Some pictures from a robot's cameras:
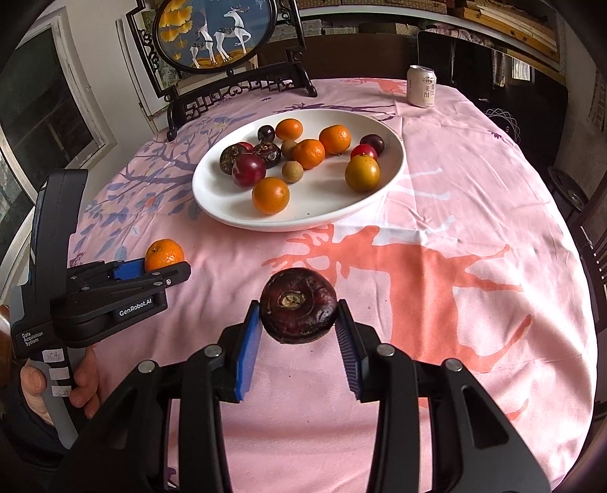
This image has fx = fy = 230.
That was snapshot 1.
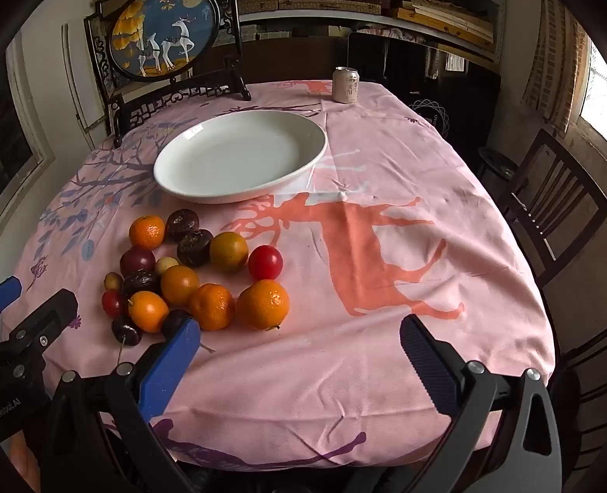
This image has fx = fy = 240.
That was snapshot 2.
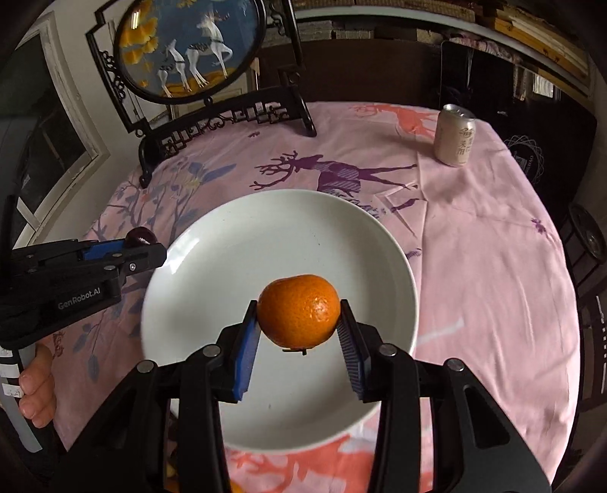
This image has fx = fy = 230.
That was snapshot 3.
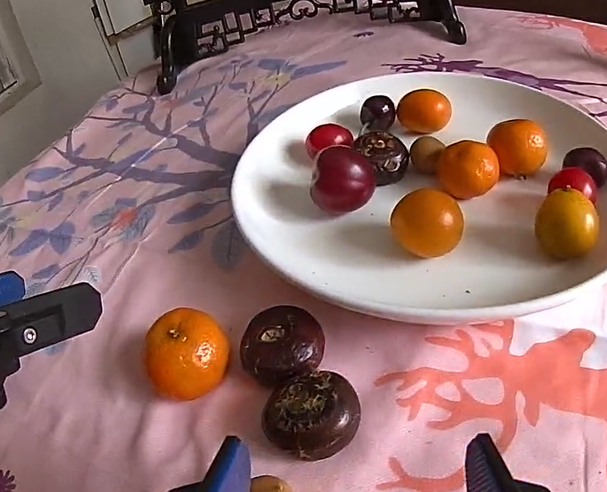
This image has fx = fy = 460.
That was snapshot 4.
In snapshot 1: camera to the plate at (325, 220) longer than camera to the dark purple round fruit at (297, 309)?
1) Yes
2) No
1

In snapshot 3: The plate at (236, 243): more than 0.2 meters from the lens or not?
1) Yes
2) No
1

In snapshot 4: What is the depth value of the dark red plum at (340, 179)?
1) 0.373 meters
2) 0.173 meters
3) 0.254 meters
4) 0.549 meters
3

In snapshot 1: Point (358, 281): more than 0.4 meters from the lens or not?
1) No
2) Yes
1

